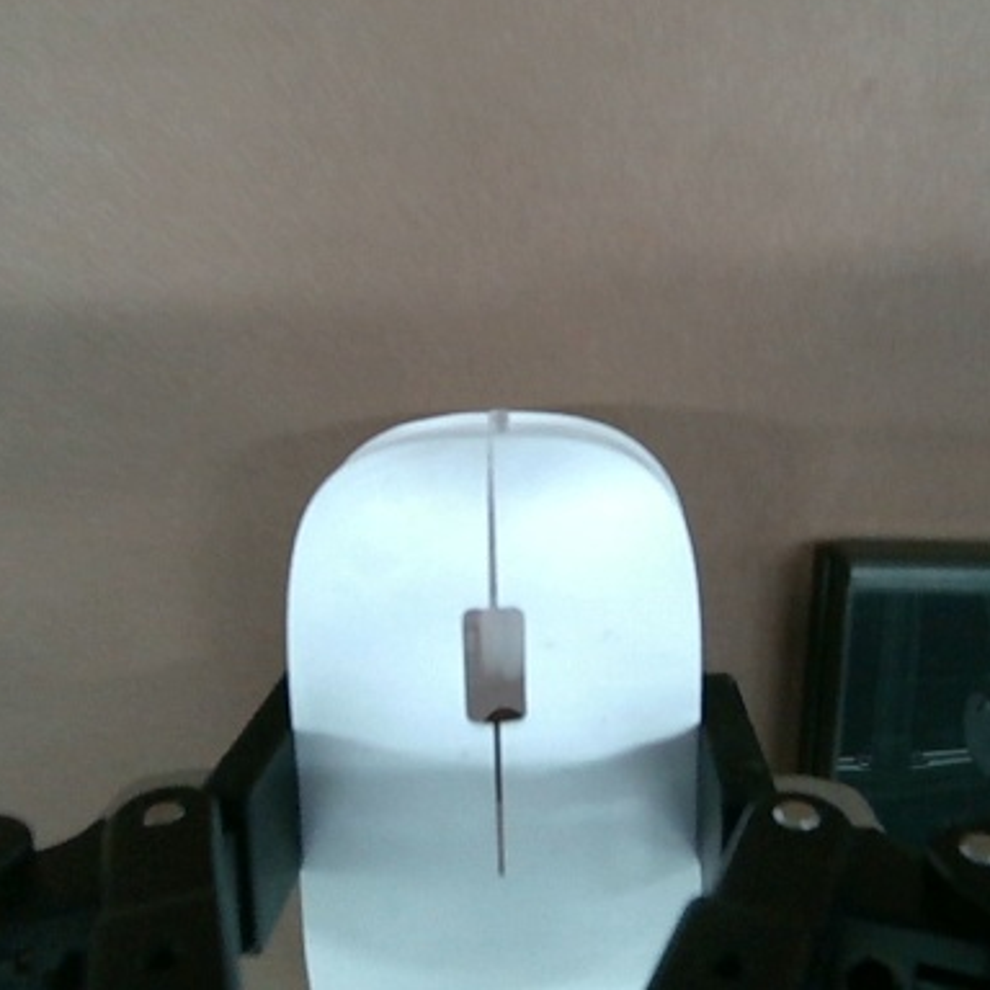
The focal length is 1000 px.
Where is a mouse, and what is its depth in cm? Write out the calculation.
Position in the image: (496, 583)
Edges: (290, 699), (699, 699)
Apparent size = 699 - 290 = 409 px
Physical size ≈ 5.8 cm
Distance = focal length * physical size / apparent size = 1000 * 5.8 / 409 = 14.2 cm
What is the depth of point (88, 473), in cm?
15.7
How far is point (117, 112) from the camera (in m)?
0.150
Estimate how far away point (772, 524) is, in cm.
16.4
